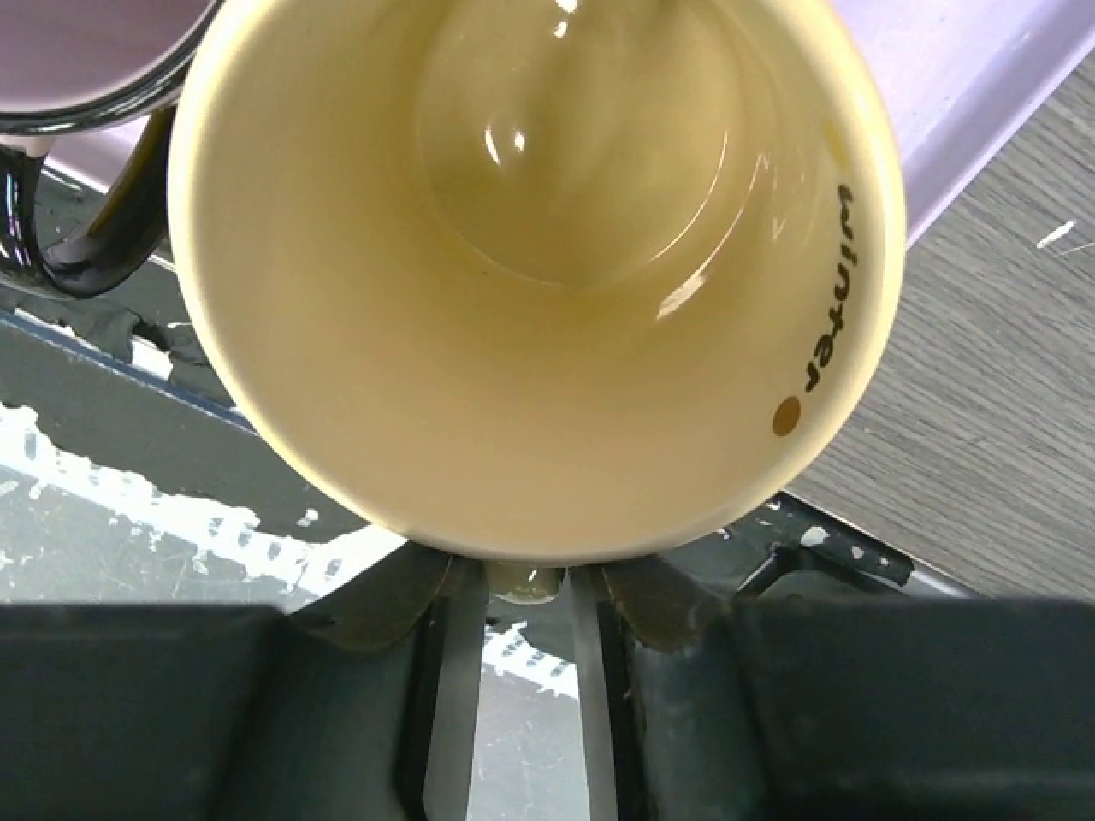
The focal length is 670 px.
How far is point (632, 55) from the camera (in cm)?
13.3
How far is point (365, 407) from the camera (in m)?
0.10
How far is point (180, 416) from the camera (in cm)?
21.5
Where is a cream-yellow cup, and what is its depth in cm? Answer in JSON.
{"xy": [541, 269], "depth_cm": 15.6}
